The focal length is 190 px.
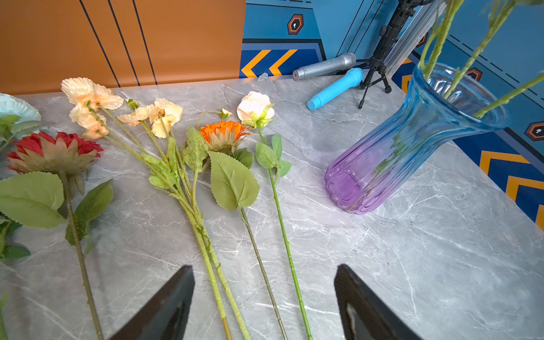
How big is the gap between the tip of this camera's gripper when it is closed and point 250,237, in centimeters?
20.1

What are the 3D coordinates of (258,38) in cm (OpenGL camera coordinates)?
(-1.9, 29.1, -46.0)

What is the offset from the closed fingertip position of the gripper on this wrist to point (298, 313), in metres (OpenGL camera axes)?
(0.043, -0.136, -0.162)

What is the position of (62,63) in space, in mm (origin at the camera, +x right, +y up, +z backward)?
(-371, 177, -345)

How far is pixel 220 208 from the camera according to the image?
0.308 meters

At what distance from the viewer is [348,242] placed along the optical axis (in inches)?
12.74

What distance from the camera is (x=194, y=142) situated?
292 mm

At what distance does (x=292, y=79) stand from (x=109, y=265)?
535 millimetres

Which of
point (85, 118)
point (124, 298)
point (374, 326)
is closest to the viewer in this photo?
point (374, 326)

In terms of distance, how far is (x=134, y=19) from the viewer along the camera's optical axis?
34.1cm

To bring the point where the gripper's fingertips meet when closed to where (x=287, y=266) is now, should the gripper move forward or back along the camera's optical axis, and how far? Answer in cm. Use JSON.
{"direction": "forward", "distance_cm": 19.0}

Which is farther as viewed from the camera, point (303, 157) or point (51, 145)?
point (303, 157)

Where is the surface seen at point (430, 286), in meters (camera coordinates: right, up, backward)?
(0.272, -0.185, -0.314)

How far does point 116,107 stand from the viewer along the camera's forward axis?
1.160 feet

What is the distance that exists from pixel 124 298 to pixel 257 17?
1.709 feet

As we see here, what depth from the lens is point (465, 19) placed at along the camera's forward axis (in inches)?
21.41

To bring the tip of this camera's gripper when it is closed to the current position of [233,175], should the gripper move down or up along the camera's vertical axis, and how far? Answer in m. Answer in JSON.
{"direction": "up", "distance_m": 0.038}

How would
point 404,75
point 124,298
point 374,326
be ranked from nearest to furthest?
point 374,326, point 124,298, point 404,75

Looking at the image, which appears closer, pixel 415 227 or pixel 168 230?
pixel 168 230

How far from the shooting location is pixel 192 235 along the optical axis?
280 millimetres

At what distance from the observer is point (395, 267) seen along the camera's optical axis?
0.319m

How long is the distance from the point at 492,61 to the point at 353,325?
781mm

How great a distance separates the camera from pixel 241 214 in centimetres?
28.6

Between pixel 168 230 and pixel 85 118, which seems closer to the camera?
pixel 168 230

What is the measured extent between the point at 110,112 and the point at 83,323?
1.014ft

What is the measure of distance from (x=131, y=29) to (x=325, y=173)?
1.466 ft

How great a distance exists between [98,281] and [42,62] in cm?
37.2
